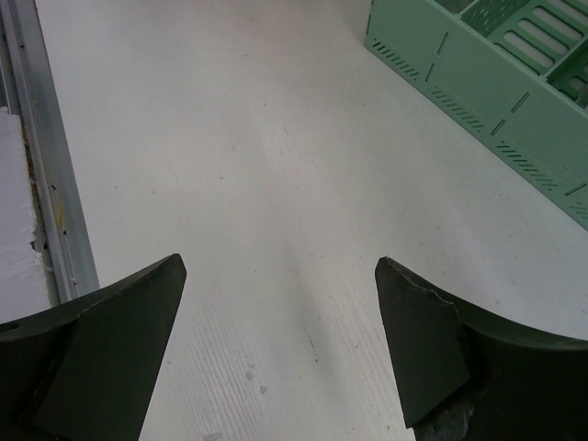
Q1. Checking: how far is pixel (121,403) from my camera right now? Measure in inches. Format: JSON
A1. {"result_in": 3.9}

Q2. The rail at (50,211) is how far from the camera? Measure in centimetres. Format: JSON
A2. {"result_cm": 34.5}

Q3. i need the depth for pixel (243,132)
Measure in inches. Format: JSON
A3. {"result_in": 14.0}

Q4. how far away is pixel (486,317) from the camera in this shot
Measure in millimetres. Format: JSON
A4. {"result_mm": 87}

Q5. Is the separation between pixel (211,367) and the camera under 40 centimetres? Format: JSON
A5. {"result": true}

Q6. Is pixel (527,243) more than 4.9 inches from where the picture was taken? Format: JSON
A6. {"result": true}

